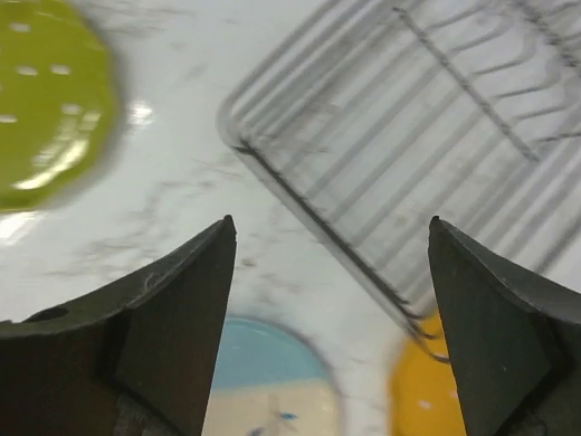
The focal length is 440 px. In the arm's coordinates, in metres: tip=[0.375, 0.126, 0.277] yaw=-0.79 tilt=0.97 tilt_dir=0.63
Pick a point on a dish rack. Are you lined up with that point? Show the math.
Dish rack: pixel (489, 77)
Spot straight below the gripper: (272, 217)
Error right in the image ≈ 0.222 m
Error up in the image ≈ 0.143 m
Image right, in the arm's axes = (cos(yaw), sin(yaw)) = (cos(-0.79), sin(-0.79)) = (0.704, -0.710)
Image up, in the arm's axes = (-sin(yaw), cos(yaw)) = (0.710, 0.704)
Move = error right * image right + error up * image up = 0.222 * (0.704, -0.710) + 0.143 * (0.710, 0.704) = (0.258, -0.057) m
Target = tip + move = (0.375, 0.126) + (0.258, -0.057) = (0.633, 0.069) m
Length of the move = sqrt(0.258^2 + (-0.057)^2) = 0.264 m
Lined up (within 0.02 m)? 0.264 >= 0.02, so no
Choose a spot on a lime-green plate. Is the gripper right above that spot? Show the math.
Lime-green plate: pixel (47, 91)
Spot straight below the gripper: (272, 217)
Error right in the image ≈ -0.192 m
Error up in the image ≈ 0.109 m
Image right, in the arm's axes = (cos(yaw), sin(yaw)) = (cos(-0.79), sin(-0.79)) = (0.704, -0.710)
Image up, in the arm's axes = (-sin(yaw), cos(yaw)) = (0.710, 0.704)
Move = error right * image right + error up * image up = -0.192 * (0.704, -0.710) + 0.109 * (0.710, 0.704) = (-0.058, 0.213) m
Target = tip + move = (0.375, 0.126) + (-0.058, 0.213) = (0.317, 0.339) m
Length of the move = sqrt((-0.058)^2 + 0.213^2) = 0.221 m
Lined up (within 0.02 m)? 0.221 >= 0.02, so no
